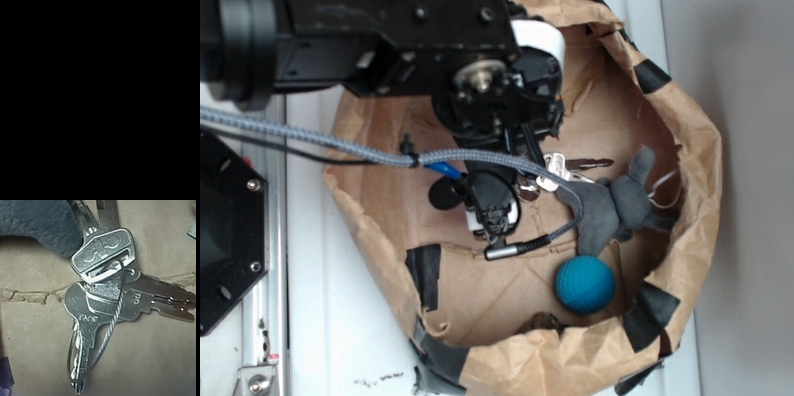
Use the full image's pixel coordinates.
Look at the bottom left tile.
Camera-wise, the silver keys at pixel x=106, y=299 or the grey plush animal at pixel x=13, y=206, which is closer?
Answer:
grey plush animal
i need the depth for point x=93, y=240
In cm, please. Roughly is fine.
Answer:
12
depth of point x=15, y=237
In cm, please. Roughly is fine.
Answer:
13
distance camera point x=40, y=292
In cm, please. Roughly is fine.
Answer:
13
